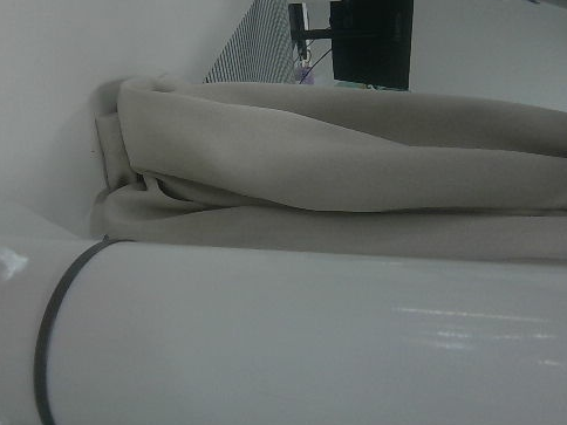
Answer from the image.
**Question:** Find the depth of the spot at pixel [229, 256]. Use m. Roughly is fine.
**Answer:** 0.30 m

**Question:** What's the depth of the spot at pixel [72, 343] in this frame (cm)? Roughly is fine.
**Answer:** 27 cm

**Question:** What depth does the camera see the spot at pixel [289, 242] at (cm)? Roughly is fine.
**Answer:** 64 cm

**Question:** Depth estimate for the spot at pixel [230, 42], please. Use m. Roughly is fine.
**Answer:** 1.15 m

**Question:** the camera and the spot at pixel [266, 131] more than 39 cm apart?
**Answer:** yes

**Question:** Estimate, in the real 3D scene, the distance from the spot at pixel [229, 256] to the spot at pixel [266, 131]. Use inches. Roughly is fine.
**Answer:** 13 in

